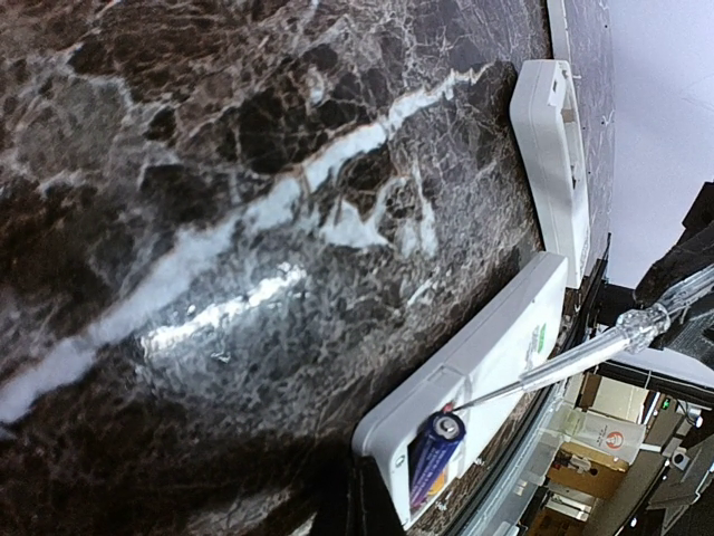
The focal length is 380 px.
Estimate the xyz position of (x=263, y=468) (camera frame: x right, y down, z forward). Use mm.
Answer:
(-18, 42, 72)

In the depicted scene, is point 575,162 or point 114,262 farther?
point 575,162

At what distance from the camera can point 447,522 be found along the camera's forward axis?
192 mm

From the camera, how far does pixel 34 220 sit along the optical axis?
1.39 inches

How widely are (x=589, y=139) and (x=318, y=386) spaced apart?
1.087 feet

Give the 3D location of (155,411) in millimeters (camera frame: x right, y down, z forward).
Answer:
(-30, 22, 52)

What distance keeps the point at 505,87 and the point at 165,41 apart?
12.2 cm

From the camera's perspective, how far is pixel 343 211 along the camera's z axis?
0.245 feet

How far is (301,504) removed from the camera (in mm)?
84

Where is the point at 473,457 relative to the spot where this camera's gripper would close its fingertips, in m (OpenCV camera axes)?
(0.045, 0.016, 0.035)

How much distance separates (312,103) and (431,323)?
0.239 ft

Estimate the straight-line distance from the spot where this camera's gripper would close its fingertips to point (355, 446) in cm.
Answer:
0.9

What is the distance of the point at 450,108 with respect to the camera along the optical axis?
96 mm

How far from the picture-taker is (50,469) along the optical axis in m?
0.039

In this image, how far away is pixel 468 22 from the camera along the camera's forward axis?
0.316 feet

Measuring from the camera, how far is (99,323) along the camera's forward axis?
0.044 m

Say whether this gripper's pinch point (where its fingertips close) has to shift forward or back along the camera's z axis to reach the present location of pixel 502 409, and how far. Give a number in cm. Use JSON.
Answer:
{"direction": "forward", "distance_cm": 4.4}

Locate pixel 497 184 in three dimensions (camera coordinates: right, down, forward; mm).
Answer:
(54, -31, 129)

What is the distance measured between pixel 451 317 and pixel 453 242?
0.084ft

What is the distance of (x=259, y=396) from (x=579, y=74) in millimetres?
303

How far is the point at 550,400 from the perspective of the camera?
1.160 ft

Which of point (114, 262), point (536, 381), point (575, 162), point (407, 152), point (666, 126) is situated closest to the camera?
point (114, 262)

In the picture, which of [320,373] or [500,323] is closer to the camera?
[320,373]

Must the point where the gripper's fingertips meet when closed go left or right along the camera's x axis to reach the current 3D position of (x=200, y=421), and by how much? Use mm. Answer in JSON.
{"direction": "left", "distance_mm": 28}

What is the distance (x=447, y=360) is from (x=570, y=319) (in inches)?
12.33

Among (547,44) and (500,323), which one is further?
(547,44)

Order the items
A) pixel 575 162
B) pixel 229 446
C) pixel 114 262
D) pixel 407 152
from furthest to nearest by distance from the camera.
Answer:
1. pixel 575 162
2. pixel 407 152
3. pixel 229 446
4. pixel 114 262
